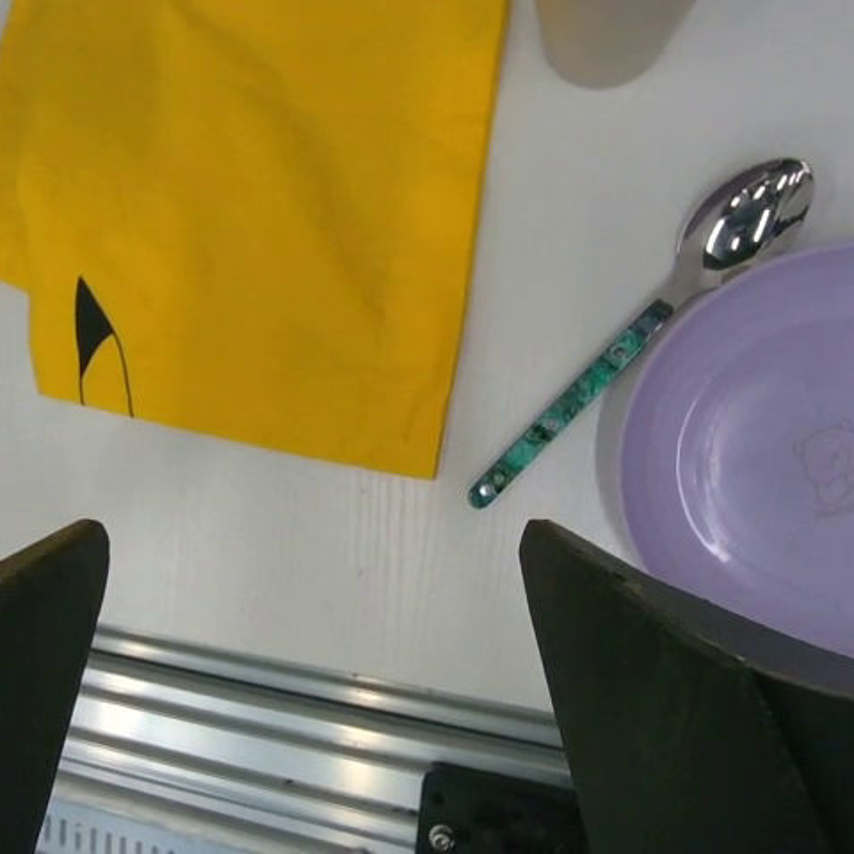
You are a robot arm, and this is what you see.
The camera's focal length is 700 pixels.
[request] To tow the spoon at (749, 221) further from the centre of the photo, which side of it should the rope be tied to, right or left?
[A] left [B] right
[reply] [B] right
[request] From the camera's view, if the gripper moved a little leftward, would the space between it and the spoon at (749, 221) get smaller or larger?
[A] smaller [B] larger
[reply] [B] larger
